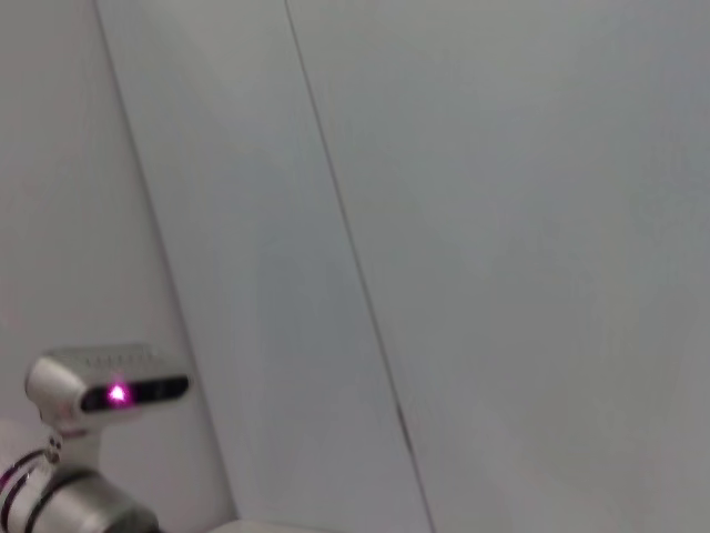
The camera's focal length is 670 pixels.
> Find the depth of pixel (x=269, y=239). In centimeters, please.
~74.8 centimeters
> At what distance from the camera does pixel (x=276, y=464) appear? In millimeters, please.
~807 millimeters
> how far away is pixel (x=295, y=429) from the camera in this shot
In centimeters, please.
~77.0 centimeters
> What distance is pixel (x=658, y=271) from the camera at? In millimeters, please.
~440 millimeters
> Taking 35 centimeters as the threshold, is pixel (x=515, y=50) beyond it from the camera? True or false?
true
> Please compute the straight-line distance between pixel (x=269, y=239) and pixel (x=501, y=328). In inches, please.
~12.3 inches
